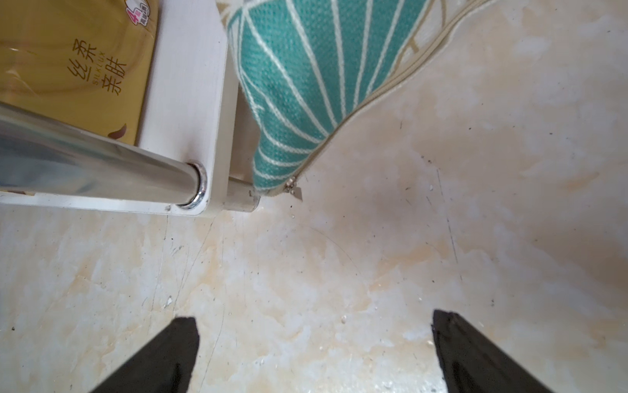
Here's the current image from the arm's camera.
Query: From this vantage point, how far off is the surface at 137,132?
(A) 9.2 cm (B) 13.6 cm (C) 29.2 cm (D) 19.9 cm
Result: (D)
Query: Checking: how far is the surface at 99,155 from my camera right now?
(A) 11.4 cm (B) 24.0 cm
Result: (A)
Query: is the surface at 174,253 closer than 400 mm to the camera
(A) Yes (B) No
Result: (A)
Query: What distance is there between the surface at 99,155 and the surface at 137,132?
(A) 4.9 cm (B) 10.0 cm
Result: (B)
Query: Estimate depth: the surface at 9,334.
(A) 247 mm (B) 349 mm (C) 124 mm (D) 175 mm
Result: (B)
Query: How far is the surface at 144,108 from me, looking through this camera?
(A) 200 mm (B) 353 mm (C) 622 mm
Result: (A)
